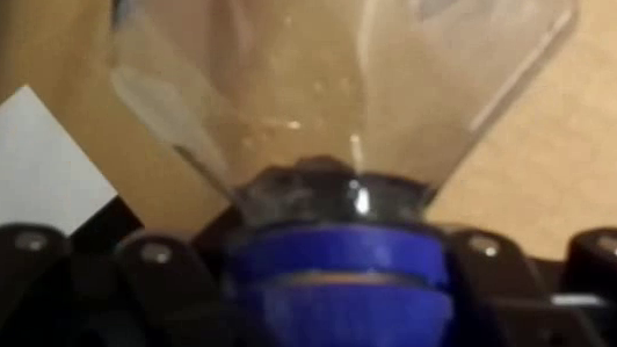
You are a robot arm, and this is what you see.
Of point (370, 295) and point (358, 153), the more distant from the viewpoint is point (358, 153).
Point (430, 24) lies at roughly 13.8 cm from the camera.
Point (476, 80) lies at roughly 14.4 cm from the camera.
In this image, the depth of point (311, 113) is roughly 13.5 cm.
